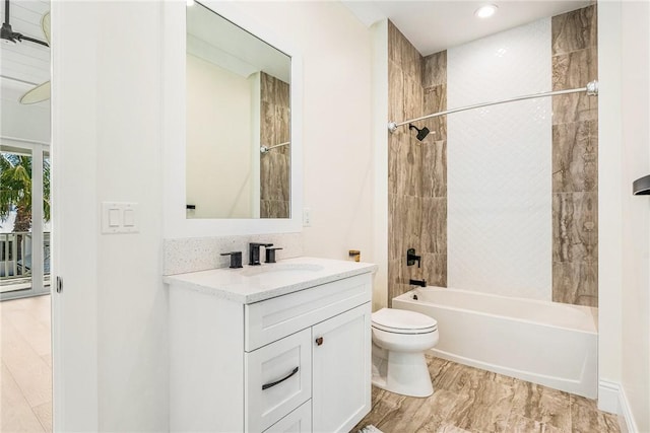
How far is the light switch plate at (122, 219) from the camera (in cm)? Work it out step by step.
Endpoints: (101, 218), (138, 218)
Real span ~ 14.5 cm
Span in pixels = 138 - 101 = 37 px
Focal length ~ 340 px
Depth = focal length * real span / span in pixels = 340 * 14.5 / 37 = 133.2 cm
